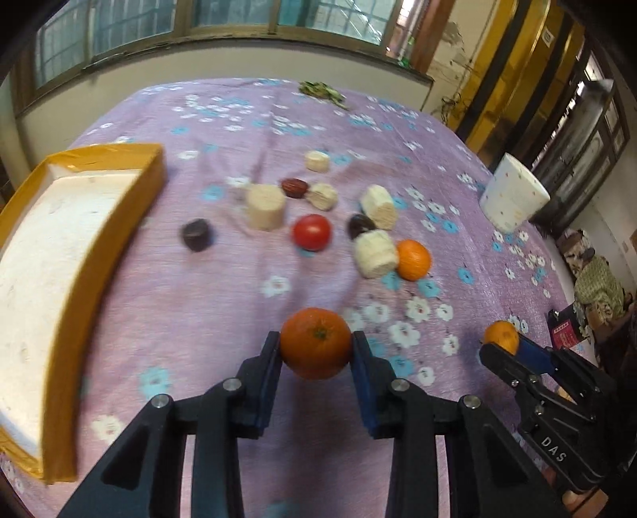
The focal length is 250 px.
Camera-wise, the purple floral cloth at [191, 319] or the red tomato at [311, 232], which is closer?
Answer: The purple floral cloth
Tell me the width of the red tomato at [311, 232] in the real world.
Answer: 3.1 cm
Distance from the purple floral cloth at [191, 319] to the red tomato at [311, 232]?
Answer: 10.7 cm
